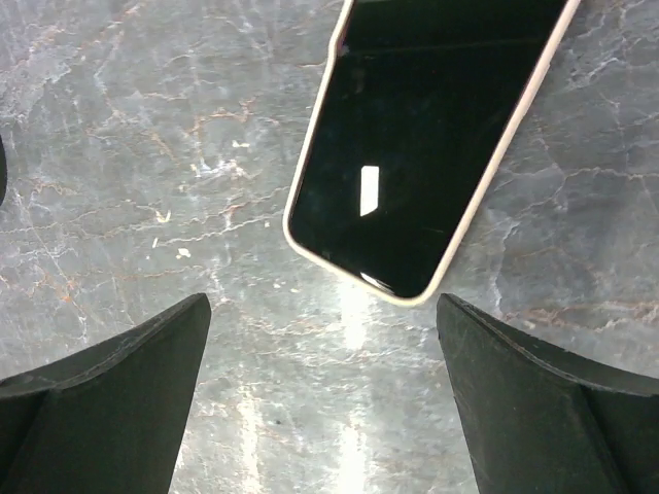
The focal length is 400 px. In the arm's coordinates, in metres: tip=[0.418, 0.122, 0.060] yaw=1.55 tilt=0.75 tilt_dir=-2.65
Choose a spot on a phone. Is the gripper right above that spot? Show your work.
Phone: at (432, 144)
Where the gripper would land: (354, 279)
Error right in the picture ≈ 0.032 m
Error up in the picture ≈ 0.058 m
Picture right, in the arm's axes = (cos(yaw), sin(yaw)) = (cos(1.55), sin(1.55)) = (0.021, 1.000)
Picture up, in the arm's axes = (-sin(yaw), cos(yaw)) = (-1.000, 0.021)
Move = error right × picture right + error up × picture up = 0.032 × (0.021, 1.000) + 0.058 × (-1.000, 0.021) = (-0.057, 0.033) m
New position = tip + move = (0.418, 0.122) + (-0.057, 0.033) = (0.361, 0.155) m
Length of the move = √((-0.057)² + 0.033²) = 0.066 m
Lined up (within 0.02 m)? 0.066 ≥ 0.02, so no
